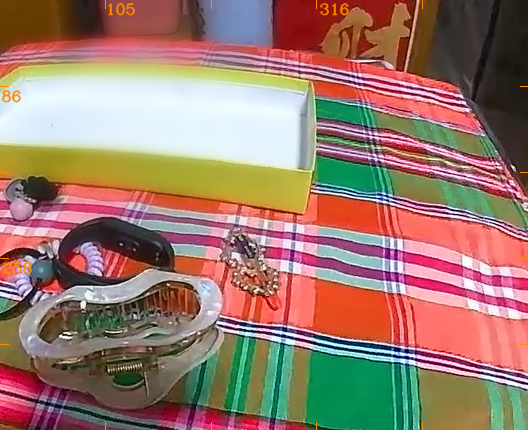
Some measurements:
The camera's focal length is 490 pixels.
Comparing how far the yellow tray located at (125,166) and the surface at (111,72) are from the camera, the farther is the surface at (111,72).
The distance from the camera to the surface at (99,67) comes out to 0.422 meters.
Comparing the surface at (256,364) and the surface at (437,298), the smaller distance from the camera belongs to the surface at (256,364).
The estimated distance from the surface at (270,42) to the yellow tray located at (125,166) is 1.026 meters.
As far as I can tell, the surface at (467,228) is 0.334 meters from the camera.
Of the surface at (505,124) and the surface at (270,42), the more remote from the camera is the surface at (505,124).
